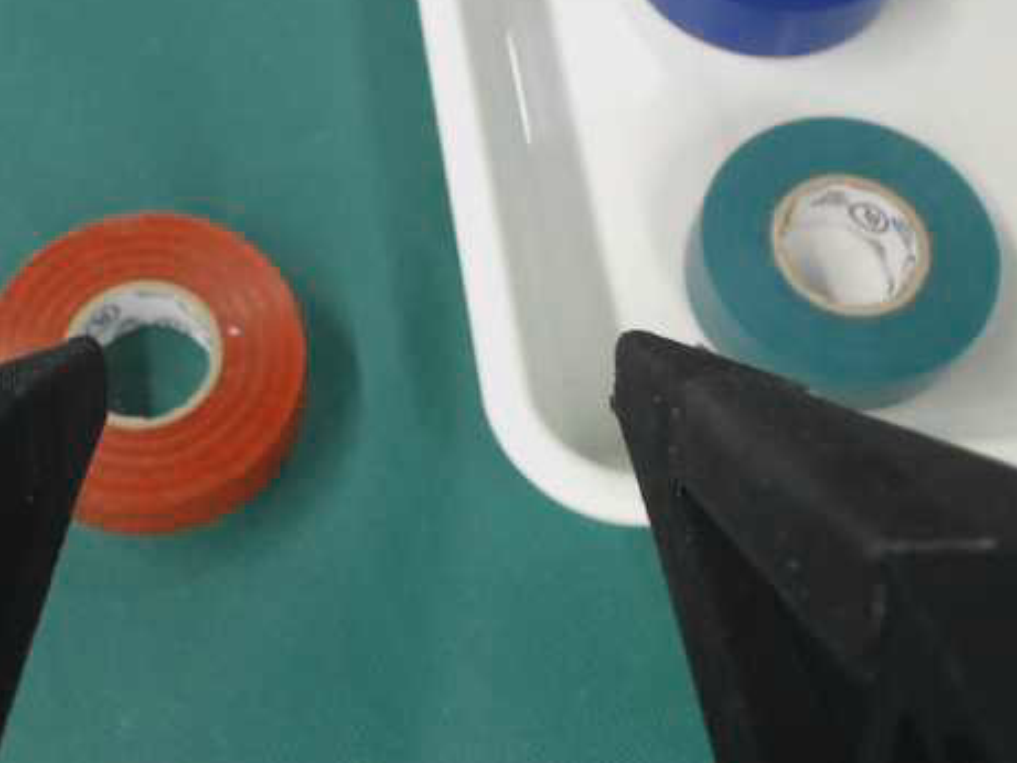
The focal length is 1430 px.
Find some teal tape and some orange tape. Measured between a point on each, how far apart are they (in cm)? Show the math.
Teal tape: at (854, 179), depth ≈ 34.0 cm
Orange tape: at (177, 468), depth ≈ 31.0 cm
Difference across the image ≈ 17.0 cm
Depth difference = 34.0 − 31.0 = 3.0 cm
Total distance = √(difference across the image² + depth difference²) = √(17.0² + 3.0²) = 17.3 cm
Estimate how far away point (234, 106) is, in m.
0.371
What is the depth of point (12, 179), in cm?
36.0
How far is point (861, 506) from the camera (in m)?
0.098
